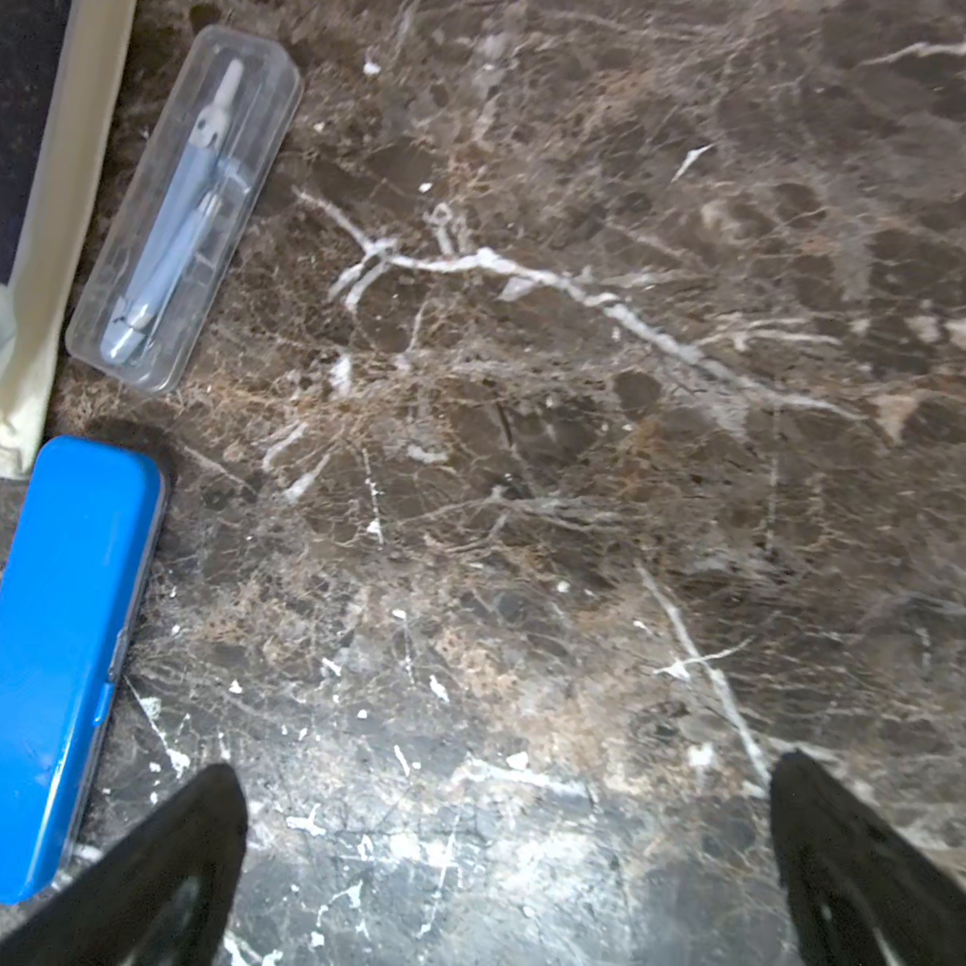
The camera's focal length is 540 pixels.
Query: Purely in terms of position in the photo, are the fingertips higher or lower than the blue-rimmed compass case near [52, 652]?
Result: Lower.
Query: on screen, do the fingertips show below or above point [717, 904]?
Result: Above.
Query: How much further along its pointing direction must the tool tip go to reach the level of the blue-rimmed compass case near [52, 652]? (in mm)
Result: 88 mm.
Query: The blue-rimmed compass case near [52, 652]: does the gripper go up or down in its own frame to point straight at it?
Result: Down.
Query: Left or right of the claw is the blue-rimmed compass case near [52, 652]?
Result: Left.
